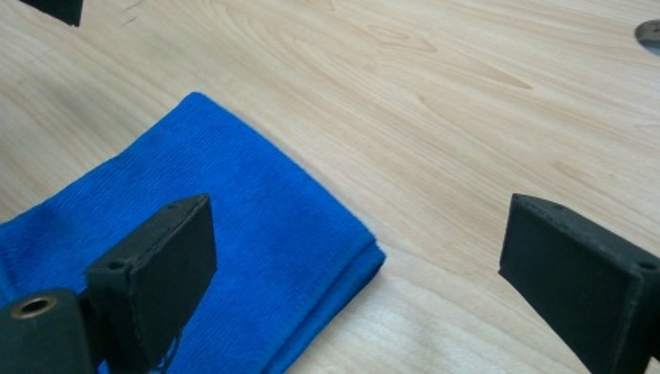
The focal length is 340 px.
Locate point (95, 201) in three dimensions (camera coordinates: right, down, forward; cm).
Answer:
(-12.3, 0.8, 17.6)

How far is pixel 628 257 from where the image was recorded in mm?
62

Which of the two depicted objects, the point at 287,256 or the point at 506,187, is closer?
the point at 287,256

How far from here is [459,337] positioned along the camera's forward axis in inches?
5.97

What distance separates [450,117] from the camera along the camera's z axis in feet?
0.72

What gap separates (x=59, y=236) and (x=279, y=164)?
11.6 cm

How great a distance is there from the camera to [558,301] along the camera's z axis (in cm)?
7.5

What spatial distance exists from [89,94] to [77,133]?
40mm

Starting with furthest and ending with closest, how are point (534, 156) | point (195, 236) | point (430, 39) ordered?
1. point (430, 39)
2. point (534, 156)
3. point (195, 236)

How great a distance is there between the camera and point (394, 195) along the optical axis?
19.2 cm

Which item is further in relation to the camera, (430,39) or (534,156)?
(430,39)

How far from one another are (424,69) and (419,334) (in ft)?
0.59

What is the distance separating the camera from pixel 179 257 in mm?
70

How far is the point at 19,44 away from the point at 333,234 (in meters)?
0.35

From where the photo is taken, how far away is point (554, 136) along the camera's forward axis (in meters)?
0.21

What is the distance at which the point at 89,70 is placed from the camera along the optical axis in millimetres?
273

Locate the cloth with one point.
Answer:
[217, 226]

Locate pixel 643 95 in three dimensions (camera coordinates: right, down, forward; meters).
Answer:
(0.205, -0.059, 0.219)
